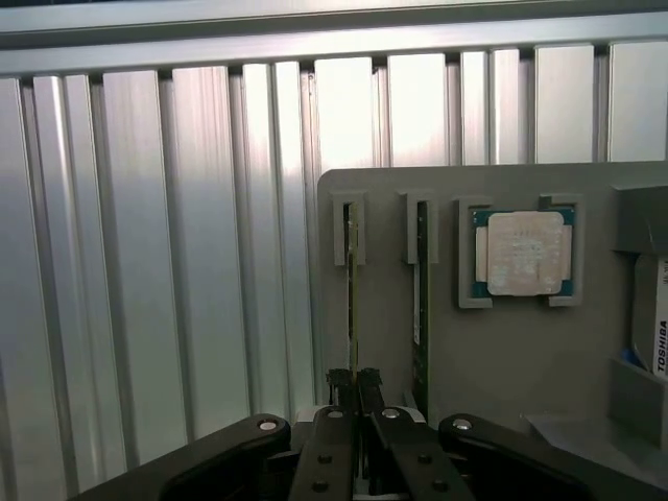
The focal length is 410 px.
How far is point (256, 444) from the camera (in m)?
0.093
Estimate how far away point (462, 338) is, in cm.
22.6
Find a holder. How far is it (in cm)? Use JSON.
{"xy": [565, 301], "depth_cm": 21.3}
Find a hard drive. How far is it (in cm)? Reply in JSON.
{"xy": [654, 334], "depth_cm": 20.1}
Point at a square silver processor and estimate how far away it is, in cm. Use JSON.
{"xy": [522, 253], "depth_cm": 20.9}
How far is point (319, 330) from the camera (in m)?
0.239
